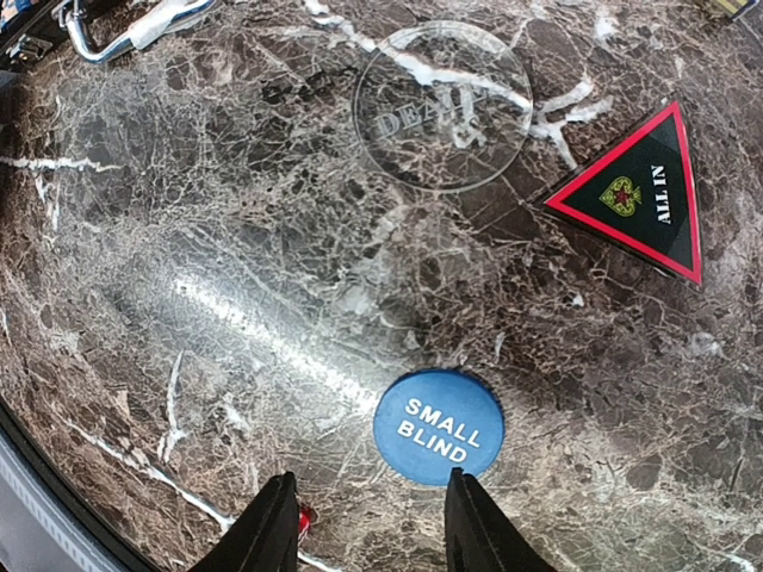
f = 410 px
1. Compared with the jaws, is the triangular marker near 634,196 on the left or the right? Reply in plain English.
The triangular marker near 634,196 lies to the gripper's right.
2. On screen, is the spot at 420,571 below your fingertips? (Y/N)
Y.
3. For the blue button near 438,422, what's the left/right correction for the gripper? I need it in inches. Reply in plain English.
Seen from the wrist camera, the blue button near 438,422 is offset from the fingertips by 0.9 in to the right.
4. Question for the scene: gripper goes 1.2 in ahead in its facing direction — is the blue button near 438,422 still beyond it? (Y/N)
Y.
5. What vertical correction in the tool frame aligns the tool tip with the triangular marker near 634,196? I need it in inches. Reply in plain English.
The gripper's vertical error to the triangular marker near 634,196, expressed in its own frame, is 2.6 in up.
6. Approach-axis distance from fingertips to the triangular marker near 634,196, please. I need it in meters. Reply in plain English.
The triangular marker near 634,196 lies ahead of the gripper tips, along the gripper axis, by 0.047 m.
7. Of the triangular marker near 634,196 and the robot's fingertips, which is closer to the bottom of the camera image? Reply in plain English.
The robot's fingertips are nearer the bottom of the camera image than the triangular marker near 634,196.
